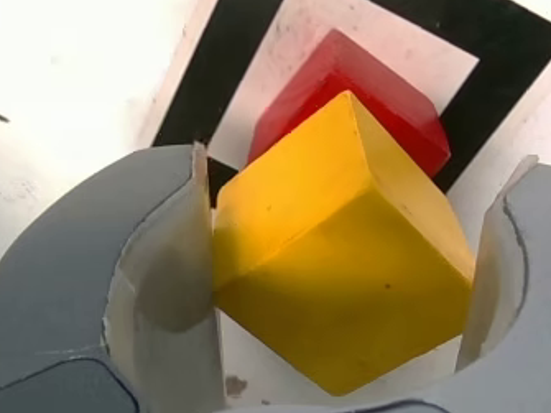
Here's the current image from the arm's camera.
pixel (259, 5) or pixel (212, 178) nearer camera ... Pixel (259, 5)
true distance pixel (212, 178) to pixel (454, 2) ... 9.6 centimeters
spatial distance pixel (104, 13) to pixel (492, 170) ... 13.7 centimeters
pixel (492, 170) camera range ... 22.0 centimeters
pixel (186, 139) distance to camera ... 22.1 centimeters
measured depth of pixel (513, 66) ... 20.3 centimeters
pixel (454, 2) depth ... 19.4 centimeters
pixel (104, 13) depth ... 20.1 centimeters
